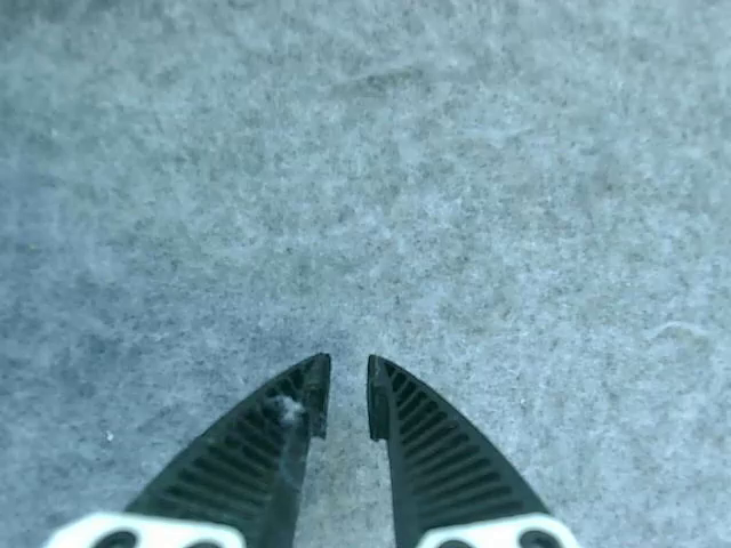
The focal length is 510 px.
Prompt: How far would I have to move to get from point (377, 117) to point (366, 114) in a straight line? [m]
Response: Around 0.004 m.

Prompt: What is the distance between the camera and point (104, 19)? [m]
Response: I'd estimate 0.157 m.

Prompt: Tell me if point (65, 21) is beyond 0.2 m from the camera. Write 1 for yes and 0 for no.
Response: 0

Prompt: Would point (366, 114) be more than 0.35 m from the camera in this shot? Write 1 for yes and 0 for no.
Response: 0

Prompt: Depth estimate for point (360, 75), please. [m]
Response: I'd say 0.171 m.

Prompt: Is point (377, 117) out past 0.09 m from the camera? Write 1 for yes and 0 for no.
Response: 1

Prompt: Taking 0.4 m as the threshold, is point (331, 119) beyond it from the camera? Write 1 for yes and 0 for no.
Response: 0

